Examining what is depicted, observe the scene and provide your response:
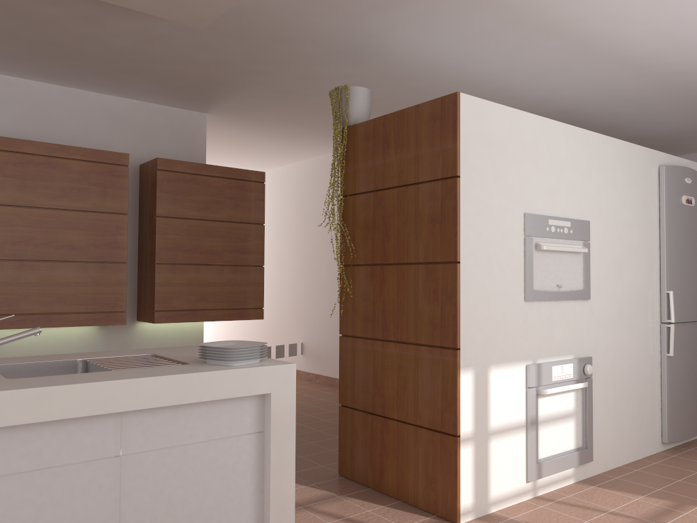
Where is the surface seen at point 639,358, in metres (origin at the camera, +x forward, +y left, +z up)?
(3.84, -1.85, -0.62)

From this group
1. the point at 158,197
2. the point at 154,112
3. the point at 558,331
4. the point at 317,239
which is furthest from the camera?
the point at 317,239

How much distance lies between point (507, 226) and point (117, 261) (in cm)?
266

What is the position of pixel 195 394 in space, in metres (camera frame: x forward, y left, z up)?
(2.02, 0.51, -0.45)

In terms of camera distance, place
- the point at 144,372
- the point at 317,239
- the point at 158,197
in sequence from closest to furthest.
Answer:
1. the point at 144,372
2. the point at 158,197
3. the point at 317,239

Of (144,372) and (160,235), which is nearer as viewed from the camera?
(144,372)

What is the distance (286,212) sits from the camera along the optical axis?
717 centimetres

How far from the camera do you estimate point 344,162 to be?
11.2 ft

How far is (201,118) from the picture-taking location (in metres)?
4.99

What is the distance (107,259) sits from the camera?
4.13m

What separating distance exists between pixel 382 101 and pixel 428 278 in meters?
2.17

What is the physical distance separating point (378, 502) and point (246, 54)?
2.69 meters

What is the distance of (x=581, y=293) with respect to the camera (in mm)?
3419

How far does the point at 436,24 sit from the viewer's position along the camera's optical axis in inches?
128

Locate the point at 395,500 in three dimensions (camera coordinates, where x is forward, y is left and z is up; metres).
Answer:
(3.06, -0.24, -1.21)

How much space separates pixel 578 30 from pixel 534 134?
2.22 feet

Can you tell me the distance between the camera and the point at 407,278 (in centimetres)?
305

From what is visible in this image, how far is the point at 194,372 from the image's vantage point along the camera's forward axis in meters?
2.03

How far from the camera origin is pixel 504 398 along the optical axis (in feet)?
9.79

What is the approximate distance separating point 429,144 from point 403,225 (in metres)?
0.43

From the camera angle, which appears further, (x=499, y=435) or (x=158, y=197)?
(x=158, y=197)

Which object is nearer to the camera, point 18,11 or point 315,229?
point 18,11

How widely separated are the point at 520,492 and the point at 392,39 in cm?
255
